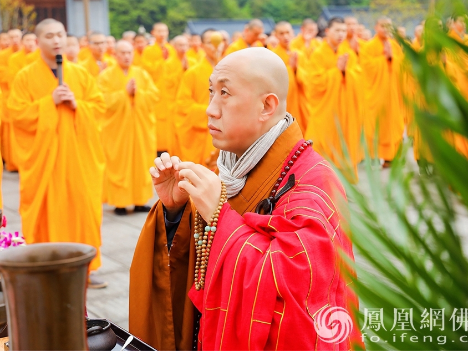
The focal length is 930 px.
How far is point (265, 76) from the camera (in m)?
2.04
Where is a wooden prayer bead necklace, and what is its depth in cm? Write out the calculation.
Pixel: (205, 239)
Endpoints: (194, 287), (222, 182)
Apparent span = √((222 − 194)² + (287 − 182)²) = 109 px
Real span ≈ 24.0 cm
Distance from the camera = focal length × real span / apparent span = 930 × 24.0 / 109 = 204.8 cm
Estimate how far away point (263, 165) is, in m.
2.08
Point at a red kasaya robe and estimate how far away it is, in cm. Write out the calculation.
Pixel: (279, 266)
Endpoints: (237, 348), (329, 165)
Apparent span = √((329 − 237)² + (348 − 165)²) = 205 px
Real span ≈ 42.7 cm
Distance from the camera = focal length × real span / apparent span = 930 × 42.7 / 205 = 193.7 cm
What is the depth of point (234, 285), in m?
1.95
